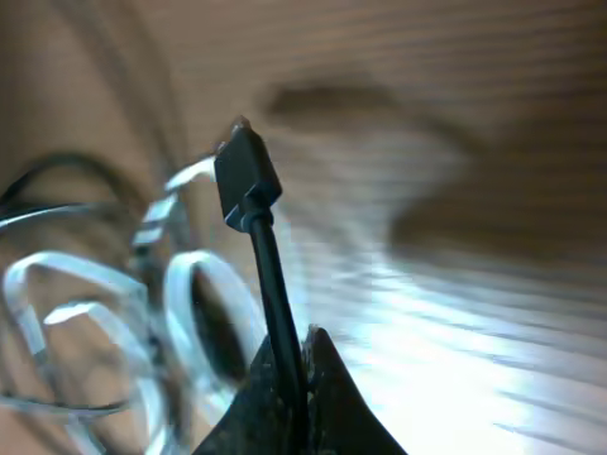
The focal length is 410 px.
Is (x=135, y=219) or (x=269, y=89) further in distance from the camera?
(x=135, y=219)

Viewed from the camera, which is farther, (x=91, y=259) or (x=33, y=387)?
(x=33, y=387)

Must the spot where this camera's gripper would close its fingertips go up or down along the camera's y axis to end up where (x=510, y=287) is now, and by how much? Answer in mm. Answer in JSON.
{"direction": "up", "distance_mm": 19}

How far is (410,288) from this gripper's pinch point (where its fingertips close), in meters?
0.047

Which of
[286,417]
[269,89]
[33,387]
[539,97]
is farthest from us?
[33,387]

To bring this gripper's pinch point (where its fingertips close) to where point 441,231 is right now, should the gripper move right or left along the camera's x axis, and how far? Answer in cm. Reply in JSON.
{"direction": "right", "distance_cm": 4.2}

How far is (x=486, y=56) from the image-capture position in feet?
0.331

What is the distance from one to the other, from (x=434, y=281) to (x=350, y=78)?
62mm

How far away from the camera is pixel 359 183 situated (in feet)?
0.400

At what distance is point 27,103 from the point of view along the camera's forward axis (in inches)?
7.42

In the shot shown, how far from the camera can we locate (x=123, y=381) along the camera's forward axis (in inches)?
7.74

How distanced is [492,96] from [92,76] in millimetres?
150

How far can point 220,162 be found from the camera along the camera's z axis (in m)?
0.114

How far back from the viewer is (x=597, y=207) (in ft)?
0.318

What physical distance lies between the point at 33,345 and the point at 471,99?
0.257 metres

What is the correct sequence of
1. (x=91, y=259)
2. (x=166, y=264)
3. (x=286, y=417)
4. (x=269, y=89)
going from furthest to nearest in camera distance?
(x=91, y=259), (x=166, y=264), (x=269, y=89), (x=286, y=417)

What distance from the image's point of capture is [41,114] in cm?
18.5

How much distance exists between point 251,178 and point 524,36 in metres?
0.072

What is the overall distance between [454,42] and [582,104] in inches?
1.28

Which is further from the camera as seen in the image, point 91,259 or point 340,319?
point 91,259

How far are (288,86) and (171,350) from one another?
0.121 metres

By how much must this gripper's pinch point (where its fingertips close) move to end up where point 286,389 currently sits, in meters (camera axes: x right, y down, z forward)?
(0.001, -0.005, -0.019)

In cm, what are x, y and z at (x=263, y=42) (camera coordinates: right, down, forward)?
(-1.3, -5.8, 12.7)

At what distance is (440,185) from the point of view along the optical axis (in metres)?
0.112

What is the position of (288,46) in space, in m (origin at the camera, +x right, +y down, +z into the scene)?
(-0.005, -0.055, 0.123)

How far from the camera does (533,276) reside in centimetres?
10.6

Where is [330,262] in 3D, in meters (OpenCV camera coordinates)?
(0.008, 0.011, 0.131)
